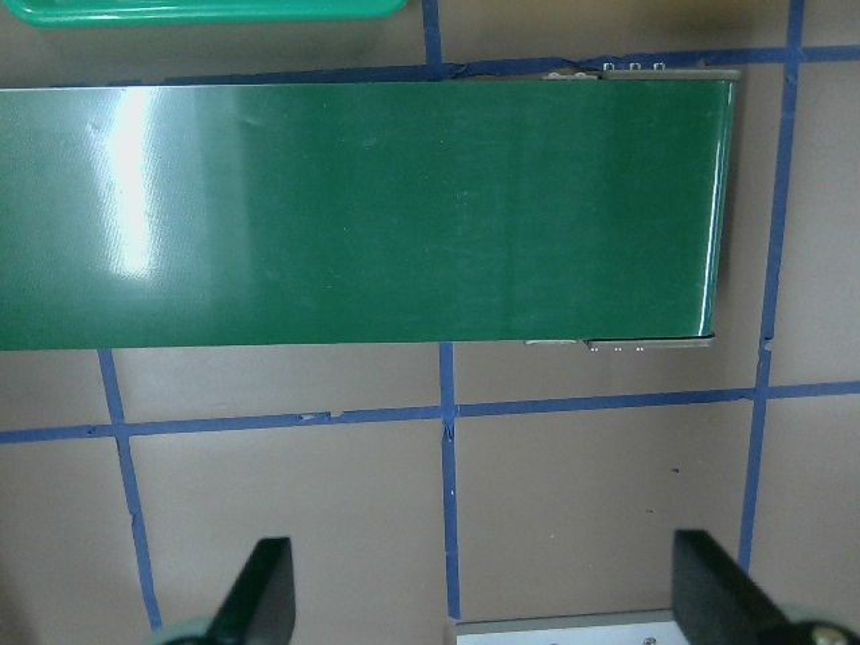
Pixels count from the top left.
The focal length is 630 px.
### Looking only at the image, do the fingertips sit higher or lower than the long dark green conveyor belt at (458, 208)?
lower

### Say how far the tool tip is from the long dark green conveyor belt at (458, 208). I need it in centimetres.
23.7cm

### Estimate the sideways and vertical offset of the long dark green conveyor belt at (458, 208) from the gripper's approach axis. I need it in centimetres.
right 0.3cm / up 10.0cm

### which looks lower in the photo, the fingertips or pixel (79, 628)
pixel (79, 628)

